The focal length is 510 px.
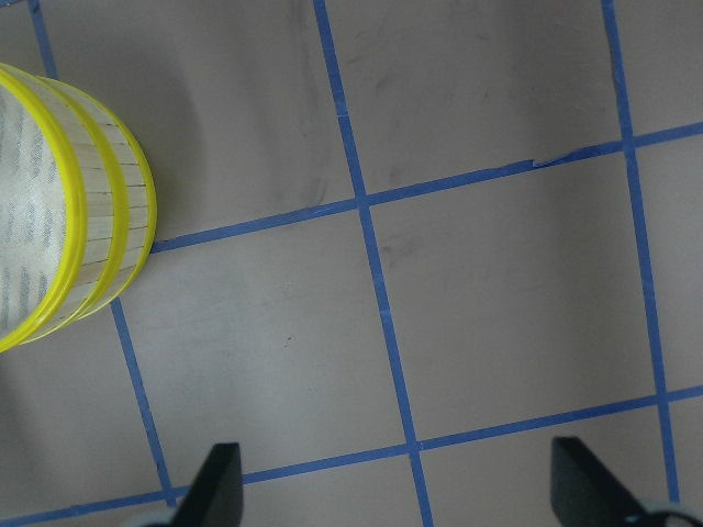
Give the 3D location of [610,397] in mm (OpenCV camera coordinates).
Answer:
(238, 130, 478)

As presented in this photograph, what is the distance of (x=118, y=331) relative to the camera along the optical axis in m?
0.478

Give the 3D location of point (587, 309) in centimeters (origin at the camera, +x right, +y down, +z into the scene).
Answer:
(21.0, 4.5, 46.5)

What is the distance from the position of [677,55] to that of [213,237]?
0.432 metres

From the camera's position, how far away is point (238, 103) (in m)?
0.442

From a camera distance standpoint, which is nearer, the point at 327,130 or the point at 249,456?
the point at 327,130

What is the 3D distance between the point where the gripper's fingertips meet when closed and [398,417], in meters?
0.339

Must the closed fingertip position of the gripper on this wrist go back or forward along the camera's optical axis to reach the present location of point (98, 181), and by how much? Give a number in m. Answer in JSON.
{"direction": "forward", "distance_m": 0.192}

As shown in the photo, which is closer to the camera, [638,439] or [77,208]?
[77,208]

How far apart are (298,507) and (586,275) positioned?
356 millimetres

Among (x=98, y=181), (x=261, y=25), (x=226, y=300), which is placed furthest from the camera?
(x=226, y=300)

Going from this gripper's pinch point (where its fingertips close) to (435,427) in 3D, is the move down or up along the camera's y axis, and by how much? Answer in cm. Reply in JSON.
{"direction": "down", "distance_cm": 10.1}

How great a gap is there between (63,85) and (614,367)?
542 millimetres

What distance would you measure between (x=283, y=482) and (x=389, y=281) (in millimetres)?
226

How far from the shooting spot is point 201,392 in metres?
0.486

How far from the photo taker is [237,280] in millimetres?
467

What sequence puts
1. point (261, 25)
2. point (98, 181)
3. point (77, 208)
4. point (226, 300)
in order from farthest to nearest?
1. point (226, 300)
2. point (261, 25)
3. point (98, 181)
4. point (77, 208)

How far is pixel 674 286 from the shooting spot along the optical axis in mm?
459

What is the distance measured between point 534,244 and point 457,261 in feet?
0.230

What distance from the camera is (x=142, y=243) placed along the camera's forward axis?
42.7cm

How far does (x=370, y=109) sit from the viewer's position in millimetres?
440

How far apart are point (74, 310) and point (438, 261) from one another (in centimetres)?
29.4

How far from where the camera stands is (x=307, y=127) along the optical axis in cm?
44.4

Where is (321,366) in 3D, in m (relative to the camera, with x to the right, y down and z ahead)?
(-0.035, 0.100, 0.479)

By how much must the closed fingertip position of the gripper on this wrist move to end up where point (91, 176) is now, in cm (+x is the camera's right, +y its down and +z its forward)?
(-19.2, -11.7, 18.6)

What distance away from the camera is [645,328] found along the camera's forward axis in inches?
18.36
